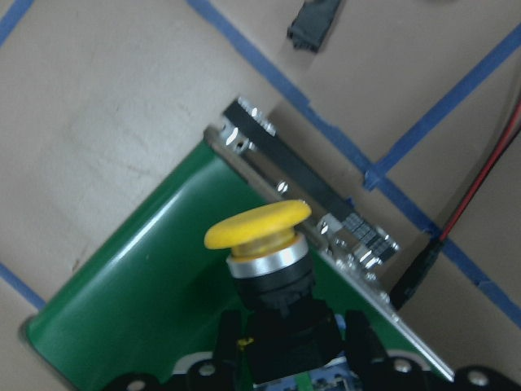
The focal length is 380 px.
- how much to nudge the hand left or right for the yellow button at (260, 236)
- Left by 0.013 m.
